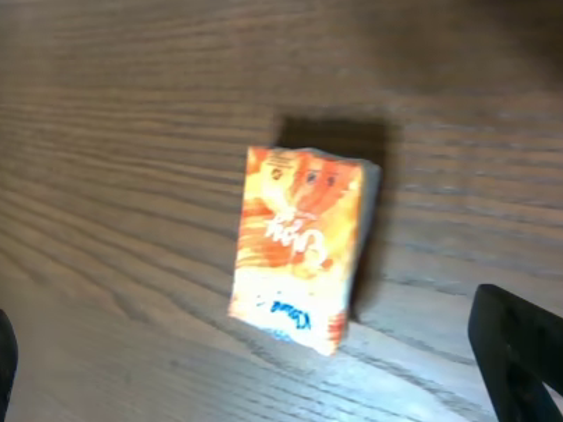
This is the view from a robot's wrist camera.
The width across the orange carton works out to 4.8 centimeters.
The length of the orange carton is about 7.3 centimeters.
